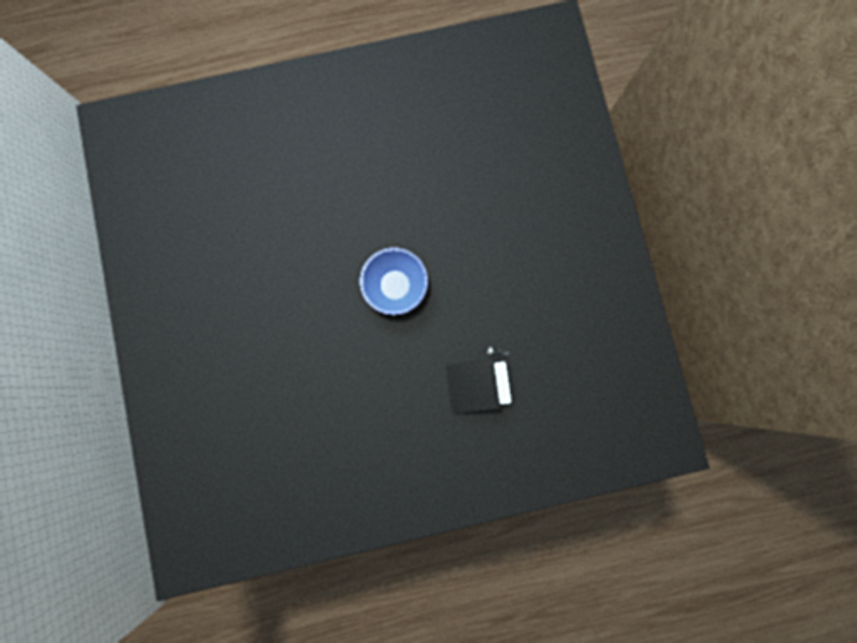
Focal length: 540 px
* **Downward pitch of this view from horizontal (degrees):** 83 degrees
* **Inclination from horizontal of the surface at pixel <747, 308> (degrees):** 90 degrees
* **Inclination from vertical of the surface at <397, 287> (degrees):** 88 degrees
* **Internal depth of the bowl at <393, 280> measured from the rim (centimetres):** 3.4 cm
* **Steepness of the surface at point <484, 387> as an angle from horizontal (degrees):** 18 degrees
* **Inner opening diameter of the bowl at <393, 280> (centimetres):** 9.7 cm
